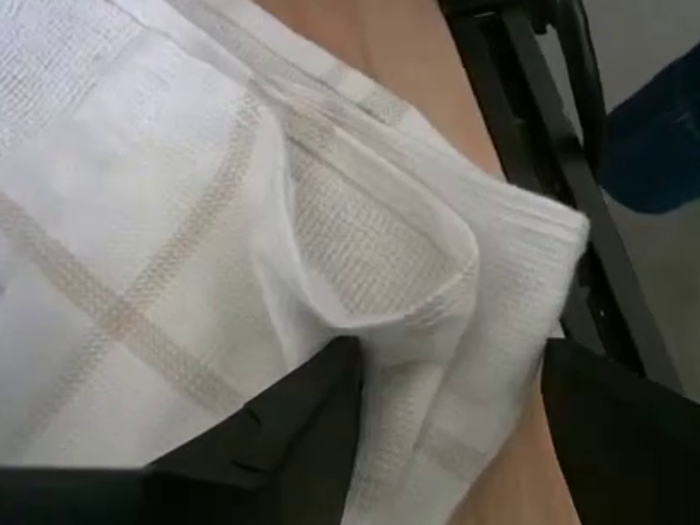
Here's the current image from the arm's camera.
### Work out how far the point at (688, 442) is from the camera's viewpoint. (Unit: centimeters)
Around 6.1 centimeters.

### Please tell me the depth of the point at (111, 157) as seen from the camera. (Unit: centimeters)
Around 12.6 centimeters.

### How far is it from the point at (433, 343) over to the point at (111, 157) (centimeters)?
Estimated: 8.2 centimeters.

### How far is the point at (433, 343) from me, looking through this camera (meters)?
About 0.108 meters from the camera.

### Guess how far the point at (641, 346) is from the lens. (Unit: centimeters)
Close to 11.4 centimeters.

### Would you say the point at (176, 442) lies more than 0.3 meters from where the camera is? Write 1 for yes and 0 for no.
0

